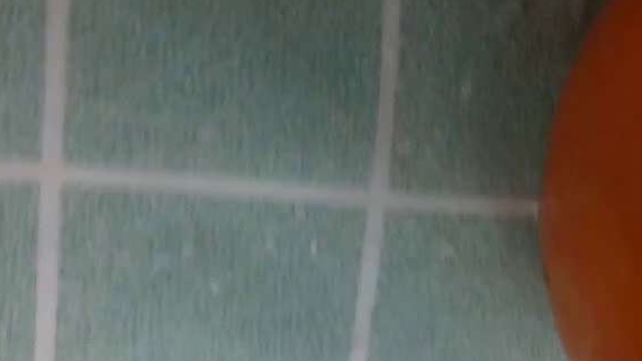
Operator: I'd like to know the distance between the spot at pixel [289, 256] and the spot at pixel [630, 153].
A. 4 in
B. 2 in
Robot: B
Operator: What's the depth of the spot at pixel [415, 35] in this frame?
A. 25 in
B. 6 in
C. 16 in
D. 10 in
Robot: B
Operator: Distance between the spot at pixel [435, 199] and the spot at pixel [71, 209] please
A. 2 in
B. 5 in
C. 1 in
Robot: A
